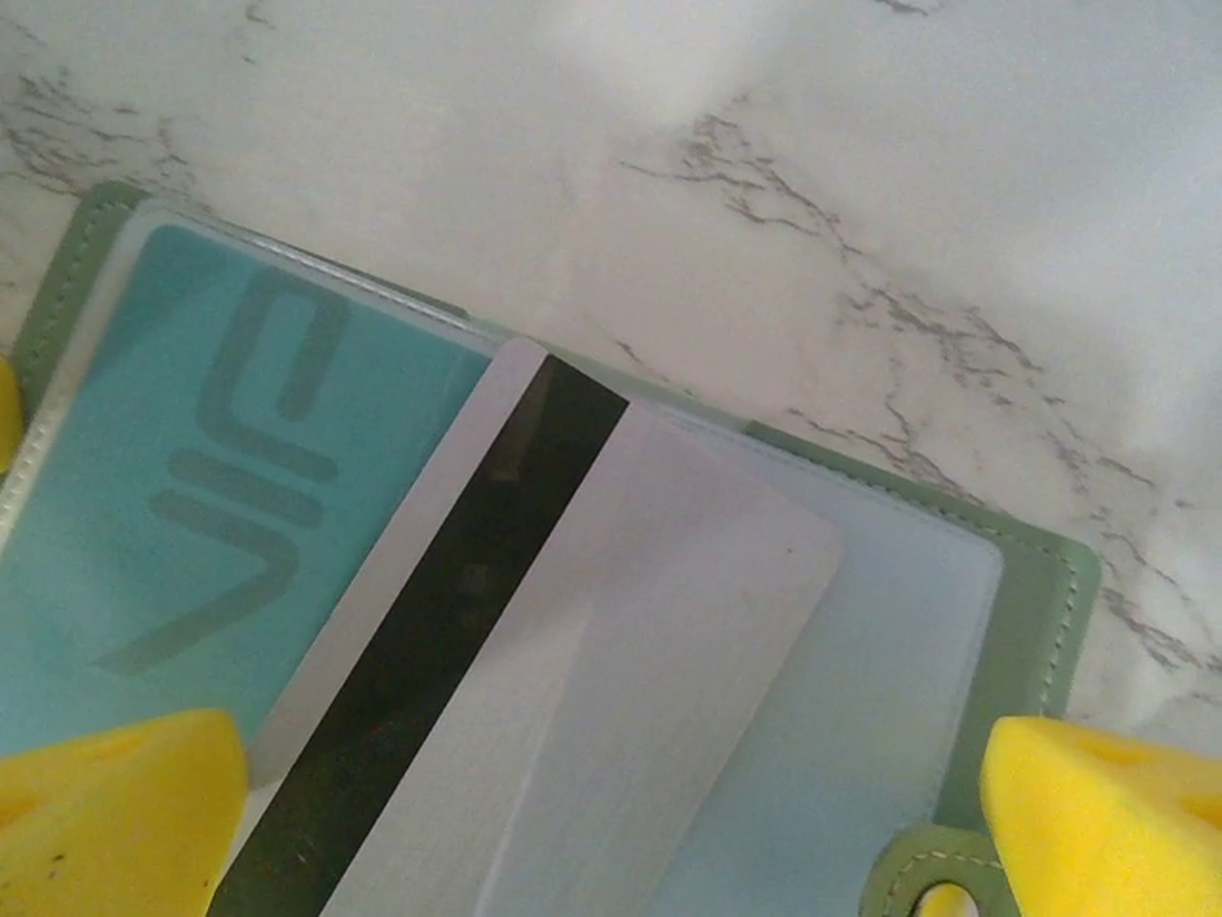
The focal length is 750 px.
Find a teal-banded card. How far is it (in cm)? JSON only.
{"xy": [243, 411], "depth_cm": 9.8}
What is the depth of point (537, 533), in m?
0.098
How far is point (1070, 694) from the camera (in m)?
0.114
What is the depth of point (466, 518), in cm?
9.7
